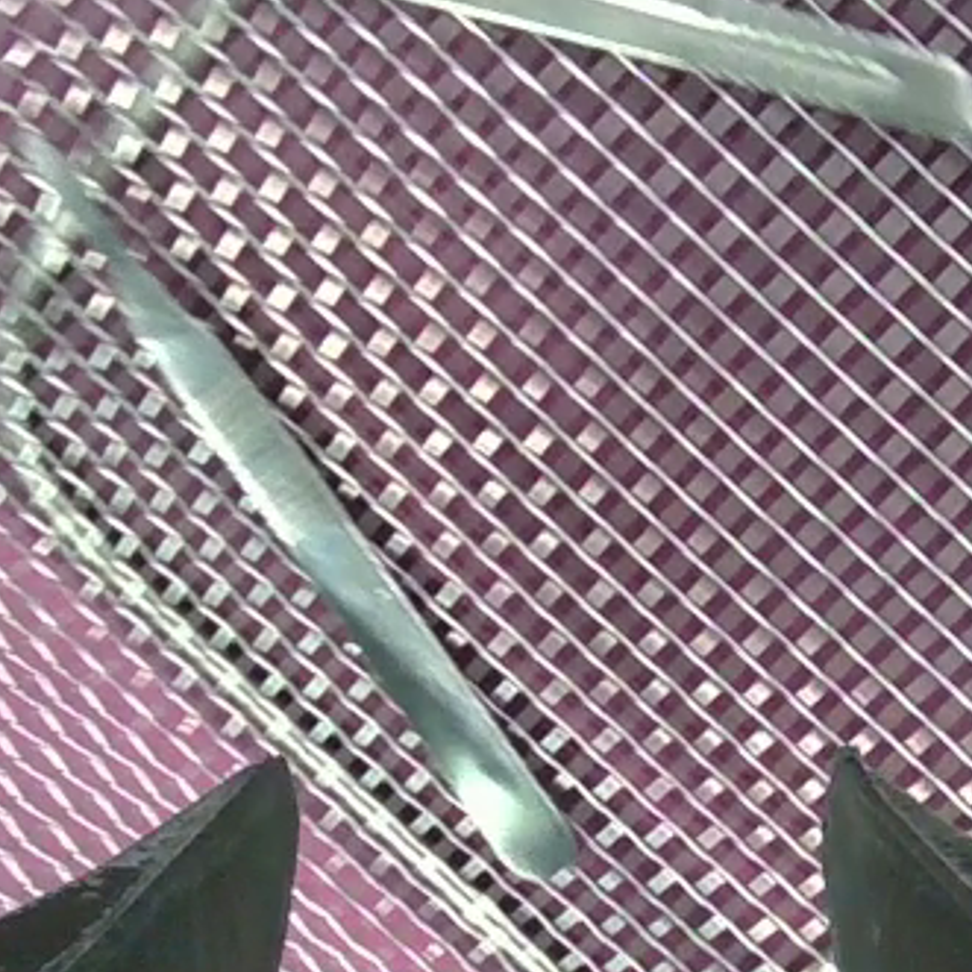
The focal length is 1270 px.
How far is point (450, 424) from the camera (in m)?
0.178
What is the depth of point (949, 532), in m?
0.168
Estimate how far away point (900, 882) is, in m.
0.112
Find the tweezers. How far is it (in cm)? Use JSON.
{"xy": [242, 427], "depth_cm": 18.4}
